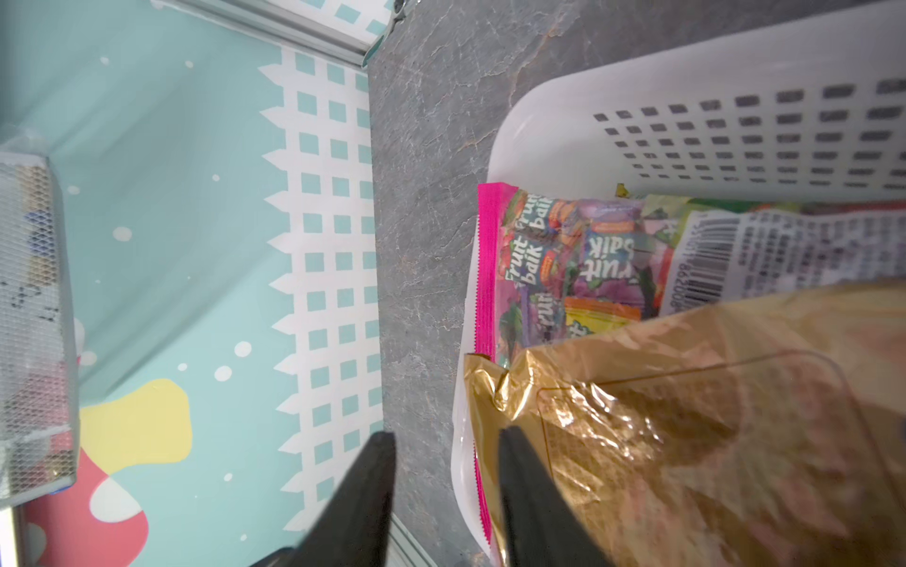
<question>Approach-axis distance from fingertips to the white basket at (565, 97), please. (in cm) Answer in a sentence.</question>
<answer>Along the gripper's pointing direction, the white basket at (565, 97) lies ahead of the fingertips by 11.2 centimetres.</answer>
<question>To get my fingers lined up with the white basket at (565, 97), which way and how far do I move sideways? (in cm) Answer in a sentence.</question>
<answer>The lateral move that lines the hand up with the white basket at (565, 97) is 5.7 centimetres to the right.</answer>
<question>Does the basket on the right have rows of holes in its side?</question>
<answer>Yes, the side of the basket has rows of small holes.</answer>
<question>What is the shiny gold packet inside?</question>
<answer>A white plastic basket</answer>
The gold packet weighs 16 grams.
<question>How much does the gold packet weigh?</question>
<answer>The gold packet weighs 16 grams.</answer>
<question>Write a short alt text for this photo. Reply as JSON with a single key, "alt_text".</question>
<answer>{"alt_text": "Close view of a white plastic basket holding shiny snack packets, beside a light teal surface with a white picket fence pattern."}</answer>
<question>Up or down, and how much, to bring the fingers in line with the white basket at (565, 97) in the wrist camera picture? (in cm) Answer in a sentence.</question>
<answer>For the arm to point straight at the white basket at (565, 97), its up/down shift in the gripper's own frame is 9.1 centimetres up.</answer>
